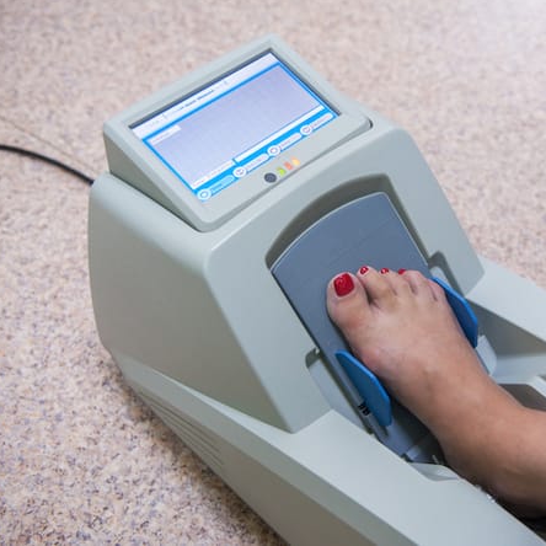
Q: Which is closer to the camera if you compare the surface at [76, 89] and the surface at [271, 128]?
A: the surface at [271, 128]
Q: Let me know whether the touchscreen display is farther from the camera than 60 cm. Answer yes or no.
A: yes
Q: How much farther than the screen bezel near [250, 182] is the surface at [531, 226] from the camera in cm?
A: 39.5 cm
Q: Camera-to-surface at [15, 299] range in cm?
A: 122.3 cm
